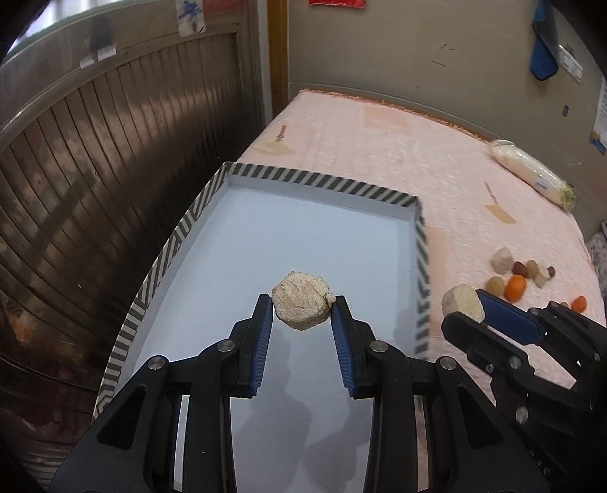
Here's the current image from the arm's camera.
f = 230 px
Tell me the width of the beige round chunk @ 302,302 in the real world. (Unit: cm) Answer in JSON.
Answer: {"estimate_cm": 3.1}
Q: distance between the quilt @ 379,152 and the beige round chunk @ 302,302? (Unit: cm) Answer in JSON.
Answer: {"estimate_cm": 31.5}
Quick one: the striped-rim tray @ 421,266 or the beige round chunk @ 302,302, which is farther out from the camera? Answer in JSON.
Answer: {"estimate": "striped-rim tray"}
